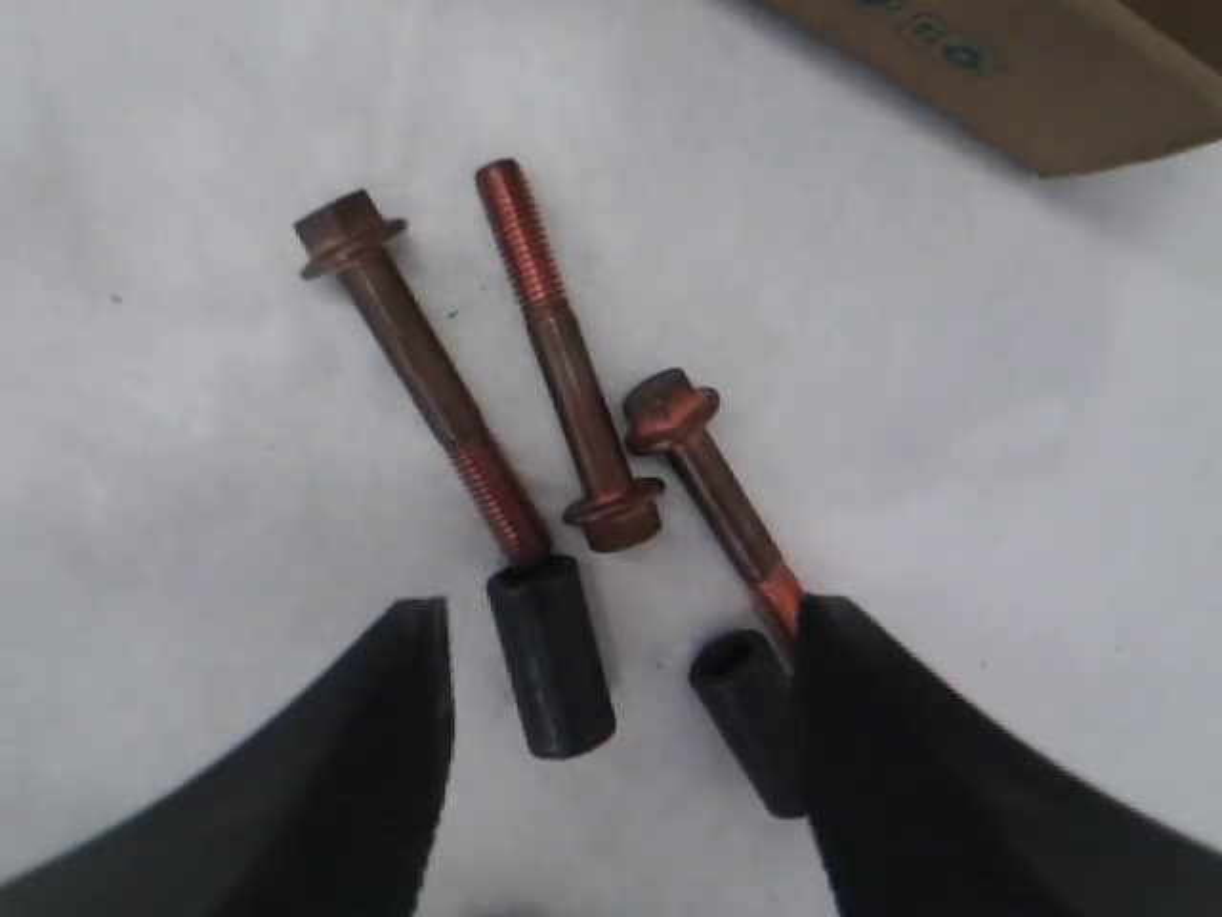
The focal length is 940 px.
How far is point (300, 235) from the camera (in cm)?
16.0
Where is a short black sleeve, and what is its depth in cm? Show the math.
Pixel: (550, 656)
Endpoints: (528, 563), (576, 754)
Size in pixels = √((576 - 528)² + (754 - 563)²) = 197 px
True size ≈ 3.7 cm
Depth = focal length × true size / size in pixels = 940 × 3.7 / 197 = 17.7 cm
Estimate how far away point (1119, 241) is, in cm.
21.4
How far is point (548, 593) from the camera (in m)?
0.170
